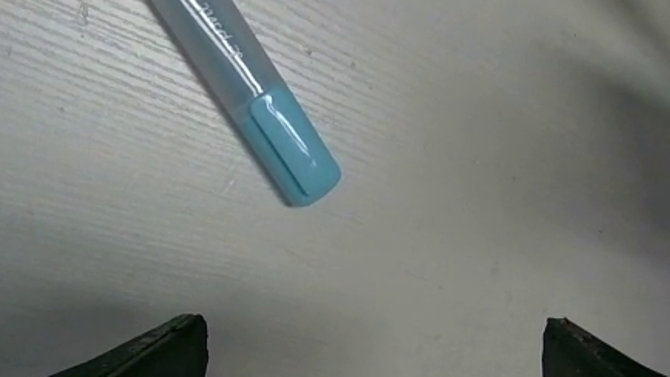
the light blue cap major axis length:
1.7 in
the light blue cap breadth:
0.9 in
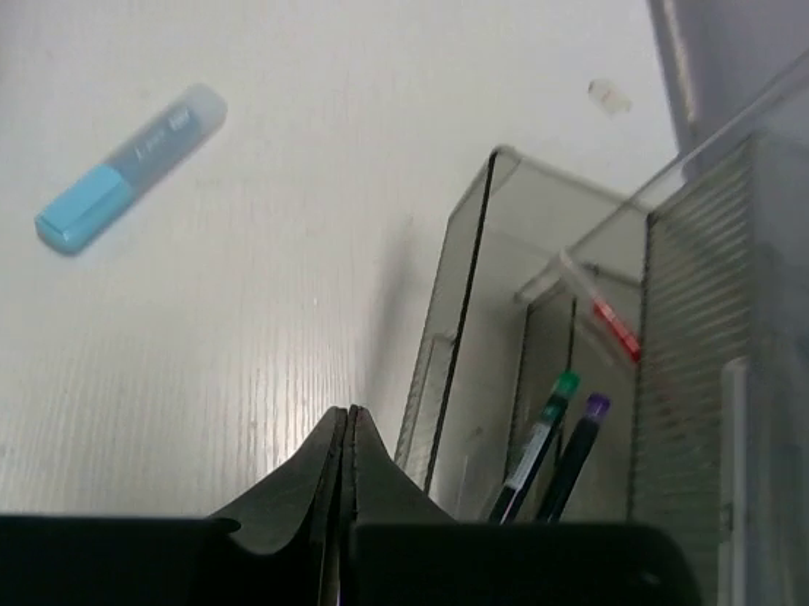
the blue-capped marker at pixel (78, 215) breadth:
0.9 in
